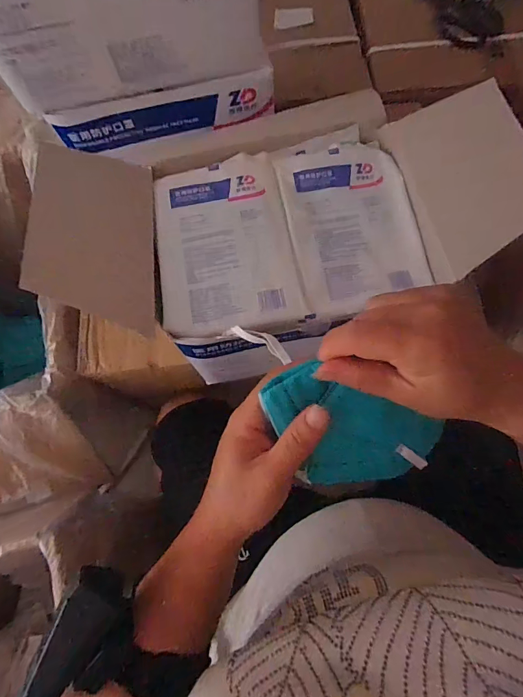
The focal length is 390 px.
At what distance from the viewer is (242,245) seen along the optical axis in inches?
14.33

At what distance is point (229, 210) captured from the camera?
37.1 centimetres

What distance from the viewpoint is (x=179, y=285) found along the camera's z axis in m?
0.355

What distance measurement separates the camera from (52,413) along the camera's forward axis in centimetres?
52.1

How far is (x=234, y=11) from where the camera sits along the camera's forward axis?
347 millimetres

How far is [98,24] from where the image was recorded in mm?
337

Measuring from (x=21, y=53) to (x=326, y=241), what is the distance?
324 millimetres

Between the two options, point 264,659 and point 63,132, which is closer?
point 264,659

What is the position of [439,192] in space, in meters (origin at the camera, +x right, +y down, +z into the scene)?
(0.178, -0.157, 0.370)

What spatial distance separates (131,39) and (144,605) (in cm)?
46.8

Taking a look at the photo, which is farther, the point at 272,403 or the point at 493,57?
the point at 493,57

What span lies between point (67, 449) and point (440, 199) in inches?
22.30

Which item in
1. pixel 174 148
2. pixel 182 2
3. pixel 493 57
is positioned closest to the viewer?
pixel 182 2

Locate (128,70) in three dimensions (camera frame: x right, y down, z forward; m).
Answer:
(-0.134, -0.282, 0.382)

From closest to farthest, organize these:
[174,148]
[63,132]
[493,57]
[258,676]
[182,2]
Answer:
1. [258,676]
2. [182,2]
3. [63,132]
4. [174,148]
5. [493,57]

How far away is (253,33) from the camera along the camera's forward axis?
37.8 centimetres

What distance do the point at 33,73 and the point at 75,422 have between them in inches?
16.12

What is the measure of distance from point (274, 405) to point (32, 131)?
635 mm

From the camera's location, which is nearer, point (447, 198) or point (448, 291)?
point (448, 291)

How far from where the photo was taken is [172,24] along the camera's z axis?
343 mm

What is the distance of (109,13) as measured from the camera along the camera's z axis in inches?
13.00

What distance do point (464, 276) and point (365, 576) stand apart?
0.837 ft

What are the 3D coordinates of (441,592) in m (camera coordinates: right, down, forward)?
(0.107, 0.144, 0.234)
